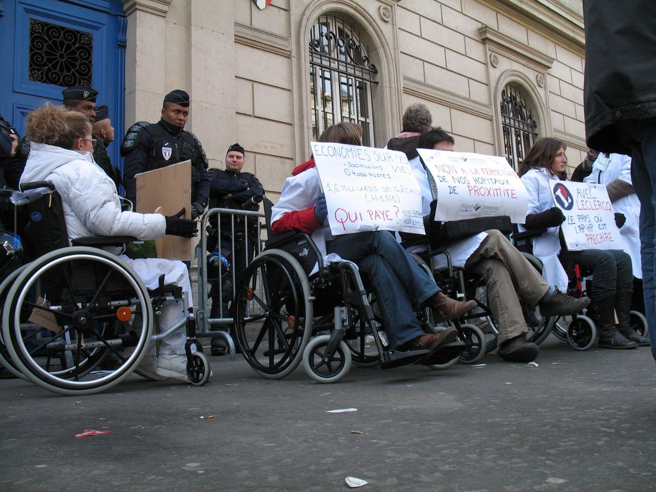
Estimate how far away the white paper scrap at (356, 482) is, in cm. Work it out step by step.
Endpoints: (344, 479), (367, 483)
True span ≈ 5.8 cm
Span in the image = √((367 - 344)² + (483 - 479)²) = 23 px
Focal length ≈ 660 px
Depth = focal length × true span / span in the image = 660 × 5.8 / 23 = 166.4 cm
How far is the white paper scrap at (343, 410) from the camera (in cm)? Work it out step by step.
Endpoints: (325, 412), (357, 409)
True span ≈ 13.0 cm
Span in the image = √((357 - 325)² + (412 - 409)²) = 32 px
Depth = focal length × true span / span in the image = 660 × 13.0 / 32 = 268.1 cm
